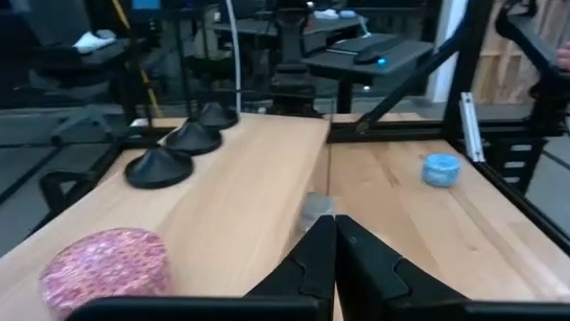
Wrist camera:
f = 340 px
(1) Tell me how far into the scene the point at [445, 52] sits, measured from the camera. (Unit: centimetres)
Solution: The depth is 67.8 cm.
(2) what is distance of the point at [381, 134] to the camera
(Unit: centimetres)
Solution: The camera is 76.0 cm from the point at [381, 134].
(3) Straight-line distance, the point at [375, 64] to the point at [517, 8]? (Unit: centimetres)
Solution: Roughly 41.9 cm.
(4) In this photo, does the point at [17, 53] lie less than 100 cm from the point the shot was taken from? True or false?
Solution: False.
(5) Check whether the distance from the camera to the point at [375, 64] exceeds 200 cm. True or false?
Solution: False.
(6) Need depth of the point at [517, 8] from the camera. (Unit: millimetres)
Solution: Roughly 878 mm from the viewpoint.
